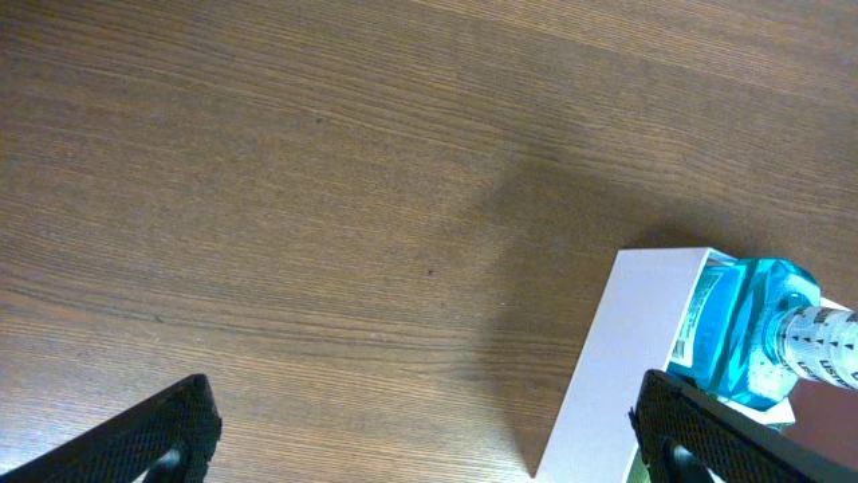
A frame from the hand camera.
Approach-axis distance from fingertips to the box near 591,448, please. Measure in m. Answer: 0.125
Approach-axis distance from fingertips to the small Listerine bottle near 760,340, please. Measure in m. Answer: 0.095
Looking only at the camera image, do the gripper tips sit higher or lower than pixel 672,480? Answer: higher
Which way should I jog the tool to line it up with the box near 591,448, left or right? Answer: right
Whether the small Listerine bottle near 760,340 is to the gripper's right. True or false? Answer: true
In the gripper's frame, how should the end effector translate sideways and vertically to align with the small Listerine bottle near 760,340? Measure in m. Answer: right: 0.159, down: 0.061
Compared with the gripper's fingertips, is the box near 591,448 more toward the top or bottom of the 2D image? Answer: bottom
